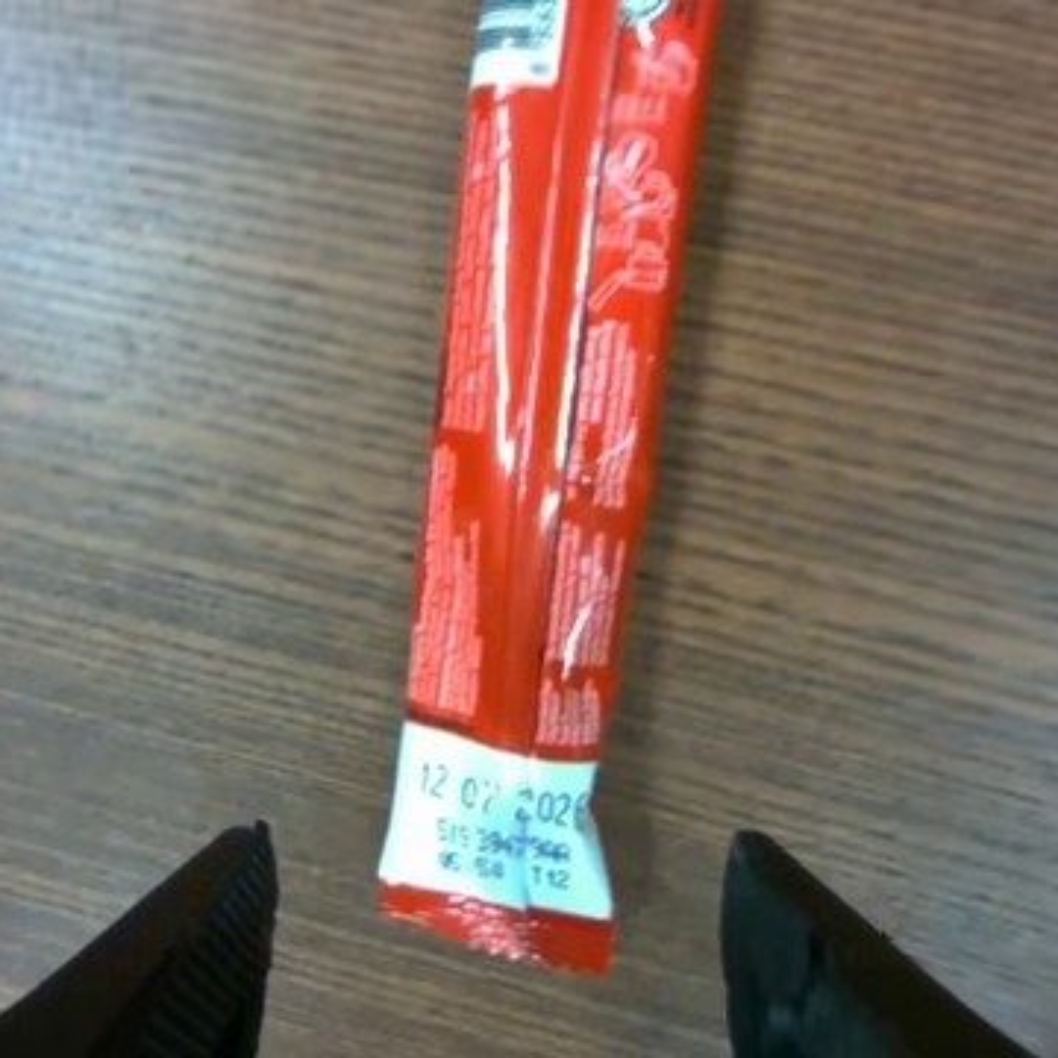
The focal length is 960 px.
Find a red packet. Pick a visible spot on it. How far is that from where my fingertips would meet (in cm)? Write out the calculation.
Where the fingertips would meet: at (494, 876), depth: about 9.5 cm
Red packet: at (595, 63), depth: about 11.2 cm
Ahead = object depth - fingertip depth = 11.2 - 9.5 = 1.7 cm
Right of the fingertips: about 1.2 cm
Down from the fingertips: about -8.9 cm
Distance = sqrt(ahead^2 + right^2 + down^2) = sqrt(1.7^2 + 1.2^2 + (-8.9)^2) = 9.1 cm
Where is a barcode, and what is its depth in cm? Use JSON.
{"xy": [536, 54], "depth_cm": 11.3}
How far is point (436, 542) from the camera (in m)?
0.120
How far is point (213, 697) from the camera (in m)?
0.141
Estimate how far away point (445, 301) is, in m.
0.131
